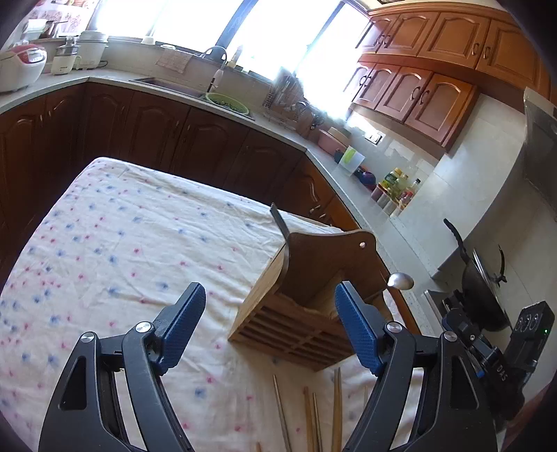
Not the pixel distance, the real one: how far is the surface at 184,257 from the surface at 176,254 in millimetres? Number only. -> 13
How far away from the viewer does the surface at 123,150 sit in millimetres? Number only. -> 990
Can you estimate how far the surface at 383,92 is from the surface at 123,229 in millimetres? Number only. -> 1493
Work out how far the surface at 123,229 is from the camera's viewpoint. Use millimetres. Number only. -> 269
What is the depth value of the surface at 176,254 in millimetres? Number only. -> 292
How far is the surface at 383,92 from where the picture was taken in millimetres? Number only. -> 1022
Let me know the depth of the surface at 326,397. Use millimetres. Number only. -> 219
